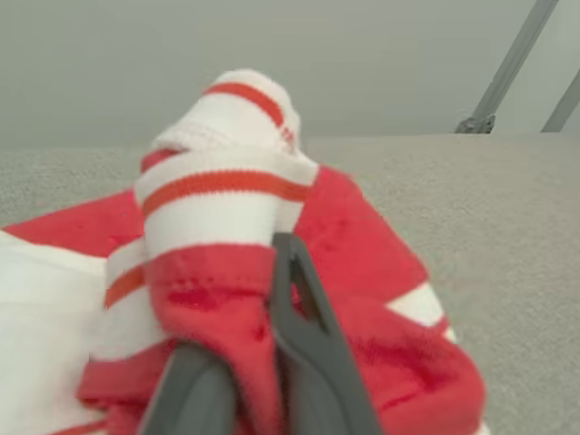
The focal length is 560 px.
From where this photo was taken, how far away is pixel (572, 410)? 26.4 cm
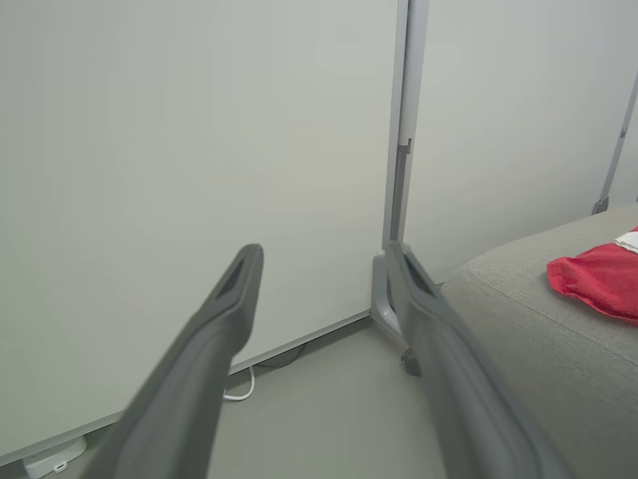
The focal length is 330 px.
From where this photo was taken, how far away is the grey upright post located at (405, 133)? 71.0 cm
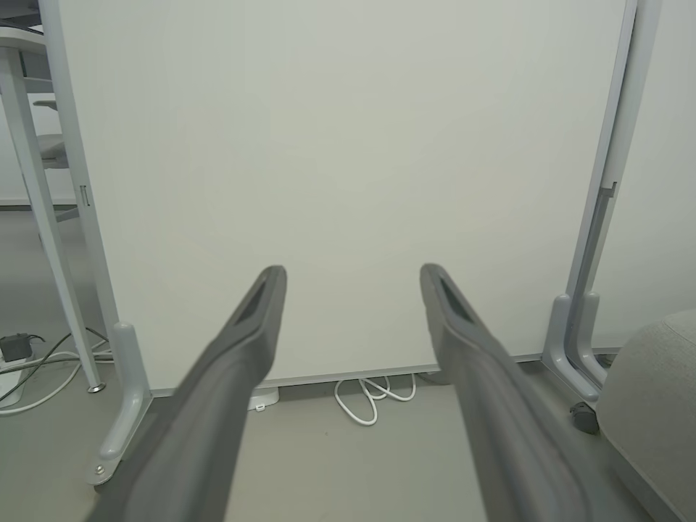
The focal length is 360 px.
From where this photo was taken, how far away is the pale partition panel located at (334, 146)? 63.8 cm
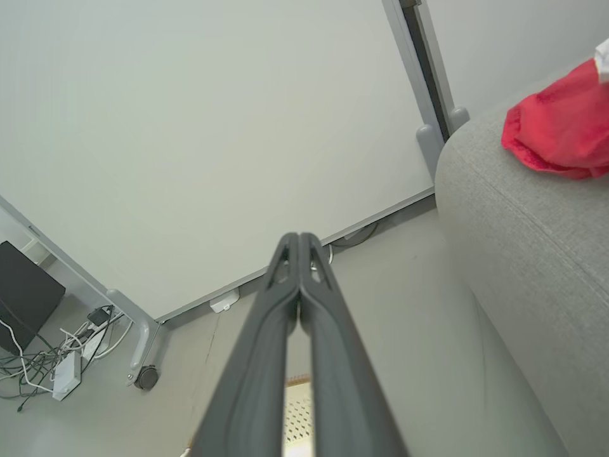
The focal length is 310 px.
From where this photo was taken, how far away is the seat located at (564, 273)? 22.2 cm
